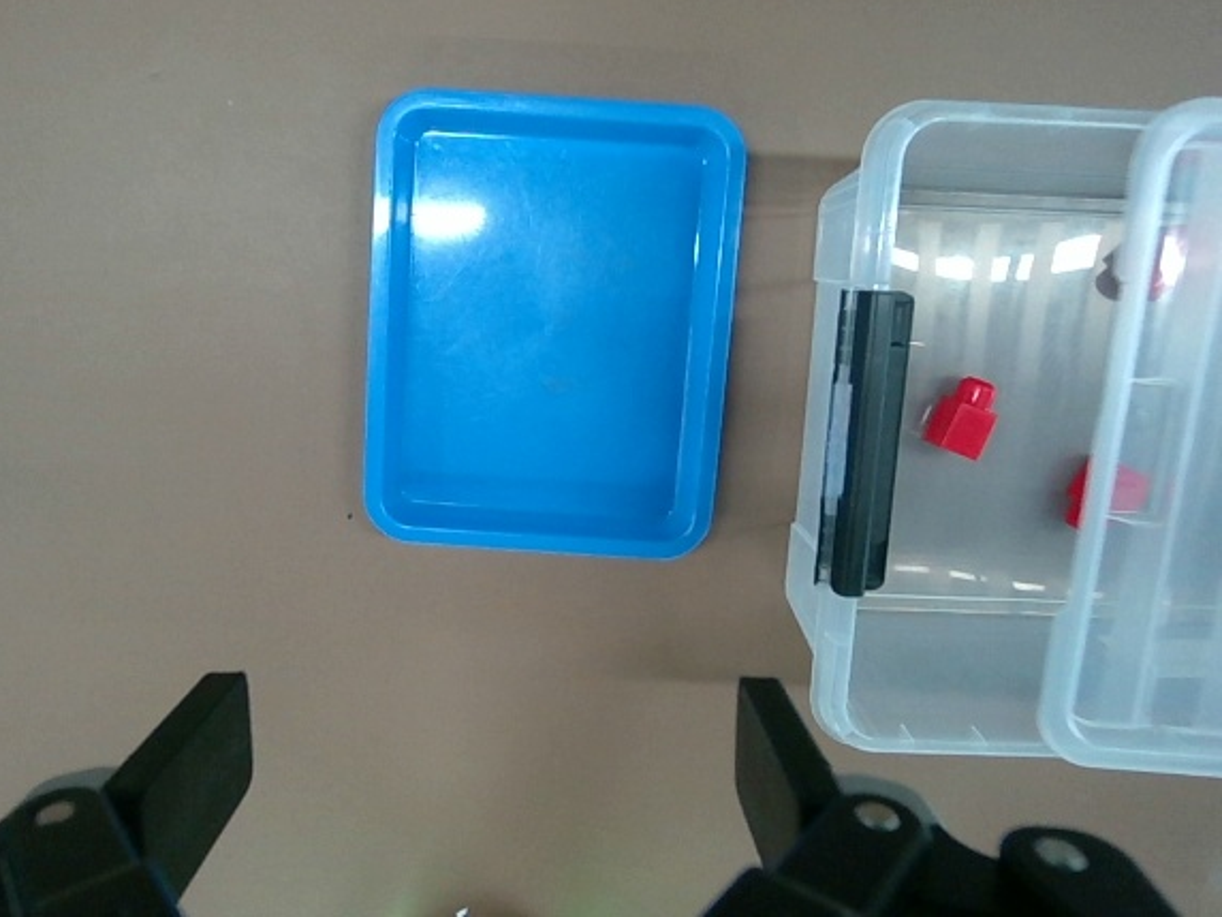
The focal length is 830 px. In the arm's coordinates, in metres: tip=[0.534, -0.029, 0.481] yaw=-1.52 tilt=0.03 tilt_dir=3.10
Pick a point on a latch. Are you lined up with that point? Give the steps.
Latch: at (872, 443)
Going straight down, the gripper lands at: (534, 420)
Gap right in the picture: about 0.195 m
Gap up in the picture: about 0.006 m, ignoring height (the point only appears below the landing spot because of the viewpoint)
Picture right, in the arm's axes = (cos(yaw), sin(yaw)) = (cos(-1.52), sin(-1.52)) = (0.051, -0.999)
Picture up, in the arm's axes = (-sin(yaw), cos(yaw)) = (0.999, 0.051)
Move = gap right * picture right + gap up * picture up = 0.195 * (0.051, -0.999) + 0.006 * (0.999, 0.051) = (0.016, -0.194) m
New position = tip + move = (0.534, -0.029) + (0.016, -0.194) = (0.550, -0.223) m
Distance to move = sqrt(0.016^2 + (-0.194)^2) = 0.195 m
Lined up (within 0.02 m)? 0.195 >= 0.02, so no
